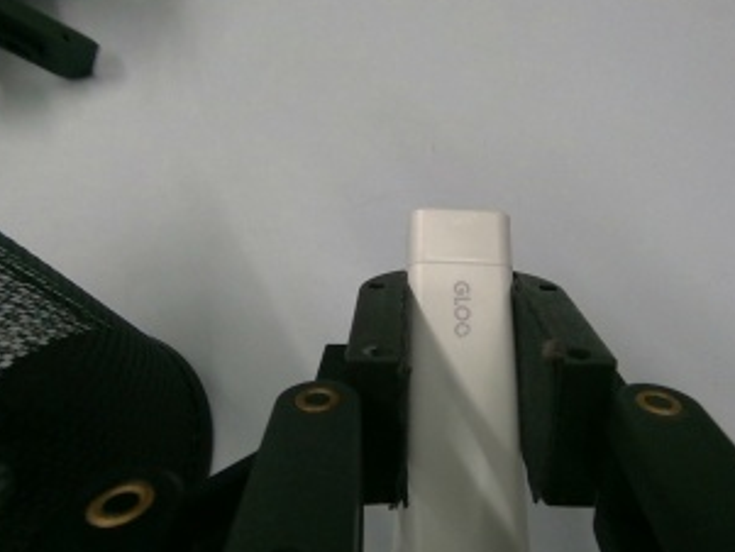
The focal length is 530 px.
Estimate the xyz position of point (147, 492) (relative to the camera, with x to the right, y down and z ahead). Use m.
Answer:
(-0.024, 0.024, 0.060)

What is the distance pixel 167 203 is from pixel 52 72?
10.0 centimetres

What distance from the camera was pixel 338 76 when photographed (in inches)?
8.54

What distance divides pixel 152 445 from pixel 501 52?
0.18m

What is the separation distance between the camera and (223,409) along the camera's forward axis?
15.5cm

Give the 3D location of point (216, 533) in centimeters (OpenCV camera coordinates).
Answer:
(-1.7, 3.0, 6.3)

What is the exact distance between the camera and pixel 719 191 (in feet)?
0.52

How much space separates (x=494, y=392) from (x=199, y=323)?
0.362 feet

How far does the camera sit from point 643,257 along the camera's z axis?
15.3 cm

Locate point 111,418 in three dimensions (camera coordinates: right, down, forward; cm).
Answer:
(-6.0, 3.3, 12.8)

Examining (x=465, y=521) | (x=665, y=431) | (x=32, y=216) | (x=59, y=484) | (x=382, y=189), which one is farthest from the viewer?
(x=32, y=216)

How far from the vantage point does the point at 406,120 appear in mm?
198

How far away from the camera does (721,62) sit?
0.604ft

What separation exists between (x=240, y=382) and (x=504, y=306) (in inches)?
3.53

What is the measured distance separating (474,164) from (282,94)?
3.45 inches

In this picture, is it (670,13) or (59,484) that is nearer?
(59,484)

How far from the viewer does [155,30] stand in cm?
25.8

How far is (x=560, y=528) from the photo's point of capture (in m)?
0.12

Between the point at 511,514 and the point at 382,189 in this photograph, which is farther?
the point at 382,189

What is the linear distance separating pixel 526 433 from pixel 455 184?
110 millimetres

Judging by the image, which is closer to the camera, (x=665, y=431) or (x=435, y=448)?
(x=665, y=431)

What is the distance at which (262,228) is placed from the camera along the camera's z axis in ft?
0.61

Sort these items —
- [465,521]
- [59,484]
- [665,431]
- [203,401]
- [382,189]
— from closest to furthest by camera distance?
[665,431] < [465,521] < [59,484] < [203,401] < [382,189]
